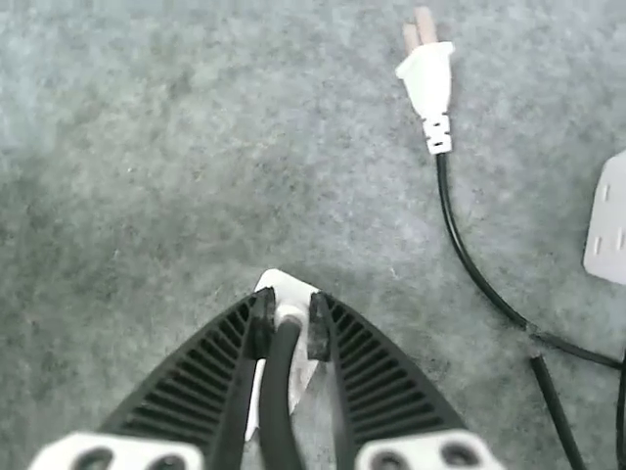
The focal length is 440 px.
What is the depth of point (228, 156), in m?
0.174
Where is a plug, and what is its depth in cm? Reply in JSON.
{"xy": [427, 86], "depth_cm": 16.6}
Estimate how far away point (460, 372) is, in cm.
16.6
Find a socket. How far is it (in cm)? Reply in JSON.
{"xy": [608, 220], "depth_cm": 15.7}
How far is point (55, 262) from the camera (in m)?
0.168
